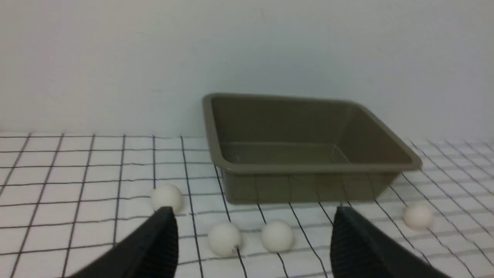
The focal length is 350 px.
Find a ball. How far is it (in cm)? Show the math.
Position in the image: (276, 234)
Edge pixels: (261, 239), (292, 234)
Size in pixels = √((292 − 261)² + (239 − 234)²) = 31 px
True size ≈ 4.0 cm
Distance from the camera = focal length × true size / size in pixels = 350 × 4.0 / 31 = 45.2 cm
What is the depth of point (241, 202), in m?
0.486
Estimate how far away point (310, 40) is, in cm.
57.6
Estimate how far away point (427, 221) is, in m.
0.527
